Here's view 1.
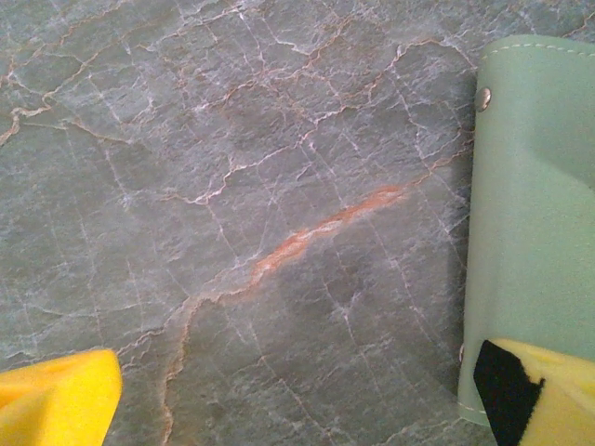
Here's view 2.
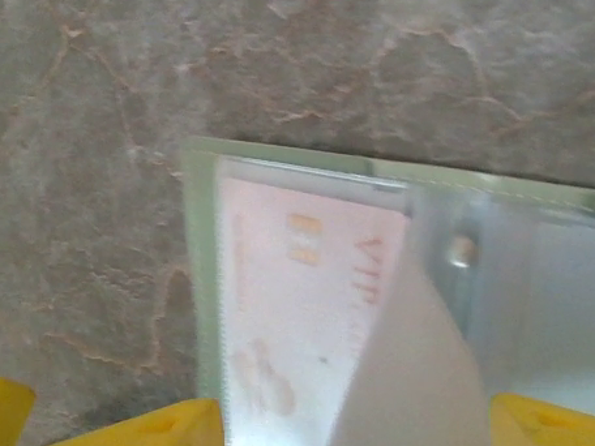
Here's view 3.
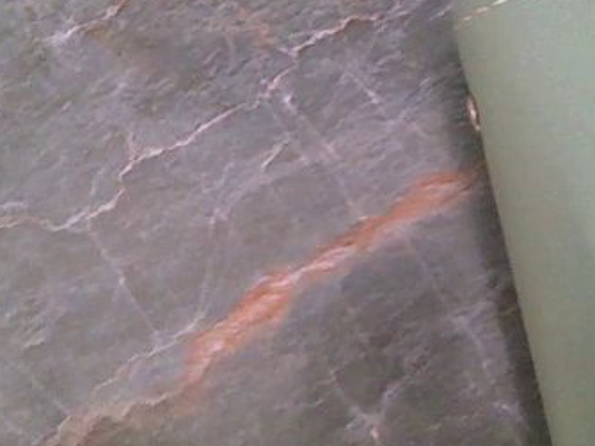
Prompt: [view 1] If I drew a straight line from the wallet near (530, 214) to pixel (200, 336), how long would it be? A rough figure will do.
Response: 10 cm

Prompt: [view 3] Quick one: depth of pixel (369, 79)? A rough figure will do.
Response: 12 cm

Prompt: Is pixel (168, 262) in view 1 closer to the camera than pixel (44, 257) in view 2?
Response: Yes

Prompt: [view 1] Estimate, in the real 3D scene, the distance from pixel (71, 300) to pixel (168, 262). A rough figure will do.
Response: 3 cm

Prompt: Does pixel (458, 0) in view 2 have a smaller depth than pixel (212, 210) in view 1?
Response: Yes

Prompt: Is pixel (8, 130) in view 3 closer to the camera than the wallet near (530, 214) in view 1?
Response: No

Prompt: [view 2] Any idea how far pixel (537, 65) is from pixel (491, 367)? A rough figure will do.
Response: 6 cm

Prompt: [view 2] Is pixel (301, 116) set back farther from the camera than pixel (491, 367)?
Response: Yes

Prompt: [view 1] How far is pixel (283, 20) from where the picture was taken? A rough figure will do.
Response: 13 cm

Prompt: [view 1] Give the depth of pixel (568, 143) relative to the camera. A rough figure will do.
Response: 10 cm

